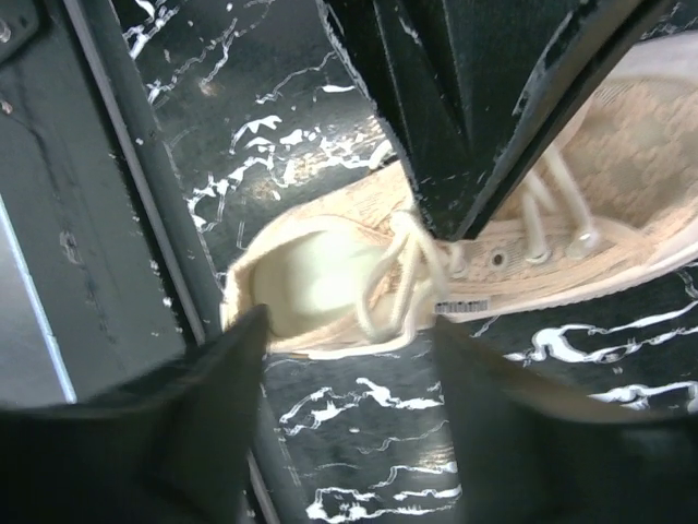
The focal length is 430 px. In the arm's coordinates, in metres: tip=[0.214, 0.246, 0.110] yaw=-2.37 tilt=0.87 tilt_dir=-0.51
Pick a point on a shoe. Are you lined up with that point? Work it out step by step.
Shoe: pixel (347, 270)
Spot straight below the gripper: (360, 315)
Offset right in the image ≈ -0.020 m
Offset up in the image ≈ 0.014 m
Image right, in the arm's axes = (cos(yaw), sin(yaw)) = (cos(-2.37), sin(-2.37)) = (-0.717, -0.697)
Image up, in the arm's axes = (-sin(yaw), cos(yaw)) = (0.697, -0.717)
Move = offset right * image right + offset up * image up = -0.020 * (-0.717, -0.697) + 0.014 * (0.697, -0.717) = (0.024, 0.004) m
New position = tip + move = (0.214, 0.246) + (0.024, 0.004) = (0.238, 0.250) m
Distance to move = sqrt(0.024^2 + 0.004^2) = 0.024 m
Lined up (within 0.02 m)? 0.024 >= 0.02, so no
